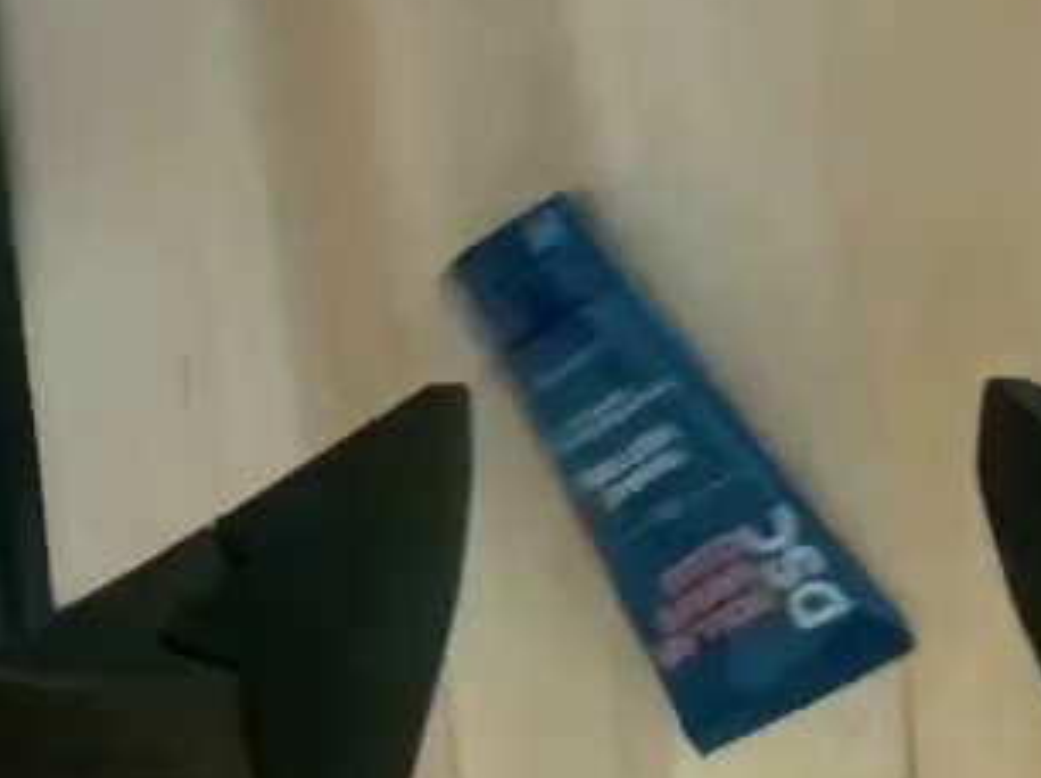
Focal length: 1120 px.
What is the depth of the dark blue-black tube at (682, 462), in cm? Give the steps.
Actual size ≈ 10.3 cm
Edge pixels: (546, 198), (807, 705)
Apparent size = √((807 − 546)² + (705 − 198)²) = 570 px
Distance from the camera = focal length × actual size ÷ apparent size = 1120 × 10.3 ÷ 570 = 20.2 cm
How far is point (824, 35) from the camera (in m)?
0.202
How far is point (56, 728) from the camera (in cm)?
4.2
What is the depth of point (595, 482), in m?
0.195
